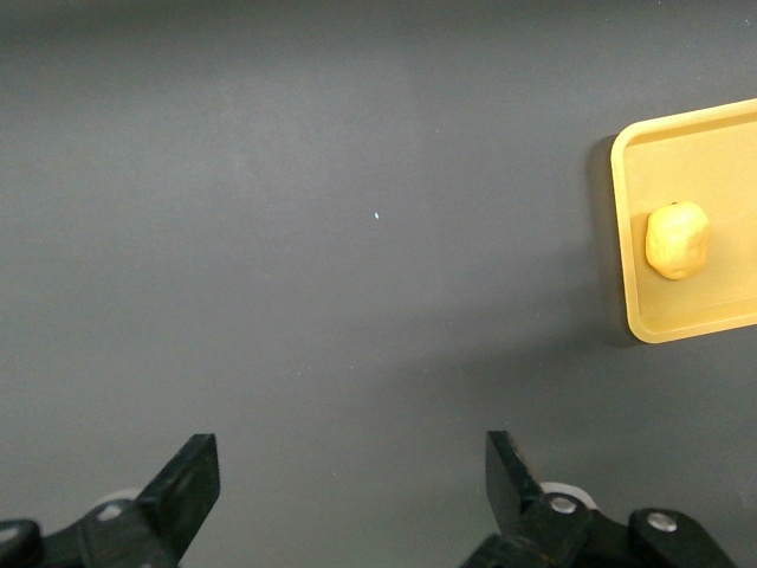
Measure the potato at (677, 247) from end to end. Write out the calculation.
Physical span ≈ 9.0 cm
Opposite edges: (677, 202), (677, 279)
Apparent span = 279 − 202 = 77 px
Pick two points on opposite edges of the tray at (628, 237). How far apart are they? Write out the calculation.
Physical span ≈ 26.6 cm
Opposite edges: (683, 114), (683, 337)
Apparent span = 337 − 114 = 223 px
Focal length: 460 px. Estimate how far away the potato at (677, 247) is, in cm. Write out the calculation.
Depth = focal length × physical span ÷ apparent span = 460 × 9.0 ÷ 77 = 53.8 cm
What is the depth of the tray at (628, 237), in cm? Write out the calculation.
Depth = focal length × physical span ÷ apparent span = 460 × 26.6 ÷ 223 = 54.9 cm
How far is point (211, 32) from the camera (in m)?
0.514
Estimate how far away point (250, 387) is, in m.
0.583
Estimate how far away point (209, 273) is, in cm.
55.8
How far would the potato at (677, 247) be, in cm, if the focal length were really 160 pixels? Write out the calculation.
Depth = focal length × physical span ÷ apparent span = 160 × 9.0 ÷ 77 = 18.7 cm
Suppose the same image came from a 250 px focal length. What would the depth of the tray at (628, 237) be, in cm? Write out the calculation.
Depth = focal length × physical span ÷ apparent span = 250 × 26.6 ÷ 223 = 29.8 cm
